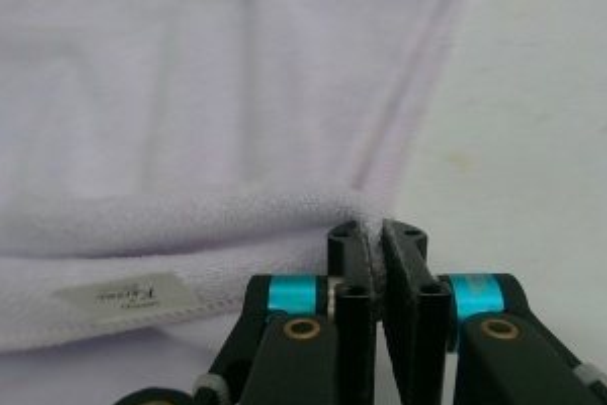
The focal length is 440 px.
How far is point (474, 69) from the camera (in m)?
0.186
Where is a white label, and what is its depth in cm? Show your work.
Pixel: (144, 296)
Edge pixels: (75, 305), (189, 289)
Apparent size = sqrt((189 - 75)^2 + (305 - 289)^2) = 115 px
Physical size ≈ 3.3 cm
Distance = focal length * physical size / apparent size = 440 * 3.3 / 115 = 12.6 cm
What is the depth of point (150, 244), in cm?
14.1
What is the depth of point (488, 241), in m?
0.138
